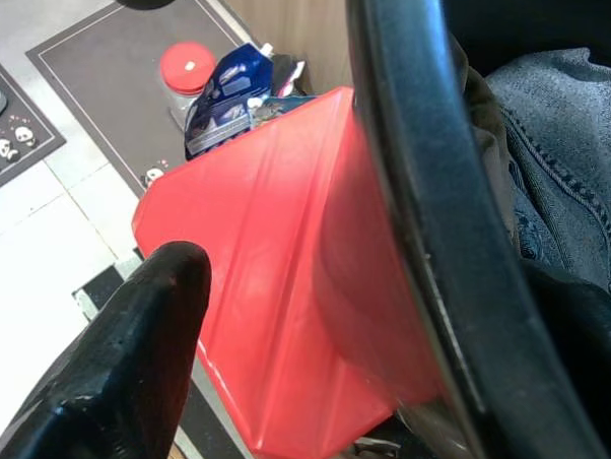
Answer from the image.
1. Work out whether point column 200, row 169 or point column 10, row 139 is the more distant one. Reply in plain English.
Between point column 200, row 169 and point column 10, row 139, the one lying at greater depth is point column 10, row 139.
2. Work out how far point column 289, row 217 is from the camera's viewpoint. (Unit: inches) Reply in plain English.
Measured from the camera, point column 289, row 217 is 13.7 inches away.
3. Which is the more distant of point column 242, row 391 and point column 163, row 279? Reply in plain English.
Of point column 242, row 391 and point column 163, row 279, the one with the larger depth is point column 242, row 391.
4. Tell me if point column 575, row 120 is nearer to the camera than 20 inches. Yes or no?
yes
